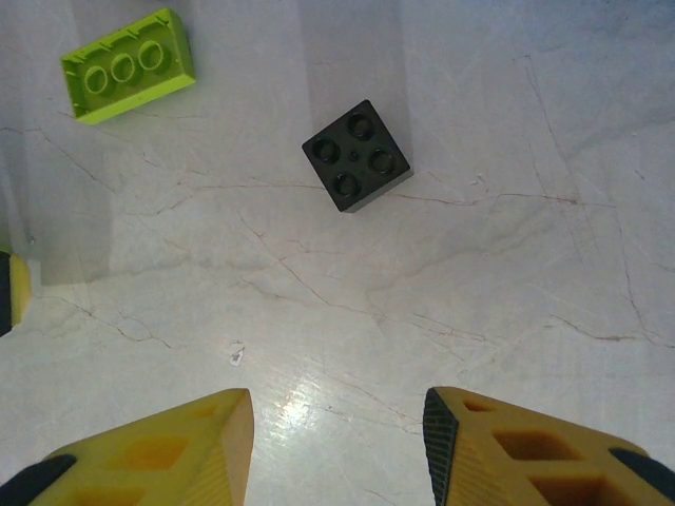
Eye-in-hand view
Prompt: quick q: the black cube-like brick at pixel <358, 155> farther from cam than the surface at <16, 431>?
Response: no

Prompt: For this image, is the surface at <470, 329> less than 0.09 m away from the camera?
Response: no

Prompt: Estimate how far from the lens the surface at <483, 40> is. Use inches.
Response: 6.3 in

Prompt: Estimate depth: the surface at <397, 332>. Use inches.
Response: 7.0 in

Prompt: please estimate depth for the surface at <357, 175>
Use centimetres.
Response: 15.7 cm

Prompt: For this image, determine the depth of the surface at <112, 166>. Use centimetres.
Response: 21.1 cm

